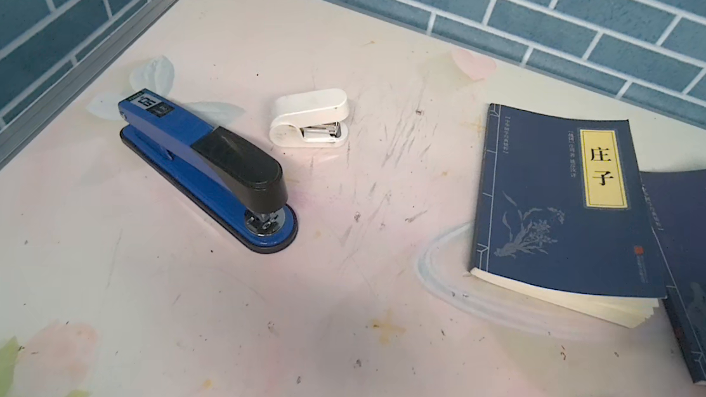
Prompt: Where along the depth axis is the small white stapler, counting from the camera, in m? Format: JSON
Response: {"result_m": 0.343}

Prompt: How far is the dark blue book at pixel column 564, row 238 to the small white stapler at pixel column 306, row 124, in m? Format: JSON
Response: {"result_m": 0.219}

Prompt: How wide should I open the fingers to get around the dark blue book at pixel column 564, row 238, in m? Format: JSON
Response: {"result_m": 0.131}

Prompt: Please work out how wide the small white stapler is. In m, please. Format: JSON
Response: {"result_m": 0.057}

